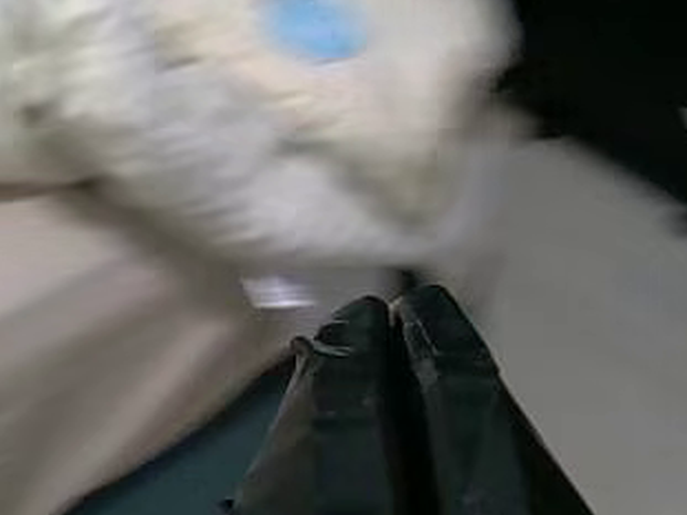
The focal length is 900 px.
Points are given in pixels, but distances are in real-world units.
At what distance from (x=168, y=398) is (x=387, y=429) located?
60.2 centimetres

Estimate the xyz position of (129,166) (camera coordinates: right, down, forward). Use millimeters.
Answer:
(-129, -55, 534)

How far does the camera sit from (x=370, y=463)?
2.94 inches

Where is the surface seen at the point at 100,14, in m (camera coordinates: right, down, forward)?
(-0.146, -0.146, 0.526)

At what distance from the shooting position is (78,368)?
597mm

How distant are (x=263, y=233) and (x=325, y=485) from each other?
1.735 feet

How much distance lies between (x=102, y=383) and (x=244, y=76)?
0.775 feet

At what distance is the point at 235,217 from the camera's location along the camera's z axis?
58.3cm

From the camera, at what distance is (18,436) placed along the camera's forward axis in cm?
59.3

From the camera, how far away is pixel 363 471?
0.242 ft

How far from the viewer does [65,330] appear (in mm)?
579

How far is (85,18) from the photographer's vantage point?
0.522 m

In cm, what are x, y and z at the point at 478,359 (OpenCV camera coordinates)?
(1.2, 0.9, 8.5)

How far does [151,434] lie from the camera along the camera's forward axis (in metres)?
0.671

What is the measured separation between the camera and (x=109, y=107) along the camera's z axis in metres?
0.522

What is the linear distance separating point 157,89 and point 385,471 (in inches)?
20.16

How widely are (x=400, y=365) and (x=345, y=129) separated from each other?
1.847ft
